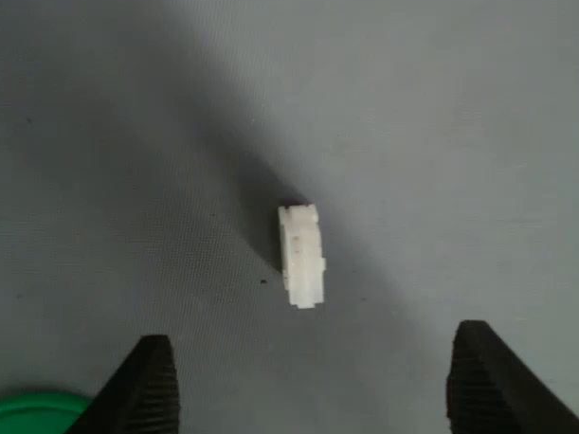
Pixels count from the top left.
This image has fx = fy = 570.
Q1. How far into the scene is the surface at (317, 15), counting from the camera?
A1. 164 mm

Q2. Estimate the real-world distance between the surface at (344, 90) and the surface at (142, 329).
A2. 99 mm

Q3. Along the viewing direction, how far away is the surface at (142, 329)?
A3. 186 mm

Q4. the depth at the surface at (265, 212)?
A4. 180 mm

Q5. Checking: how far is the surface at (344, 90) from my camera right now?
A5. 171 mm

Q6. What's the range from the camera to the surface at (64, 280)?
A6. 178 mm

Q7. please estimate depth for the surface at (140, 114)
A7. 167 mm

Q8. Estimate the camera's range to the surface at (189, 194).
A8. 175 mm

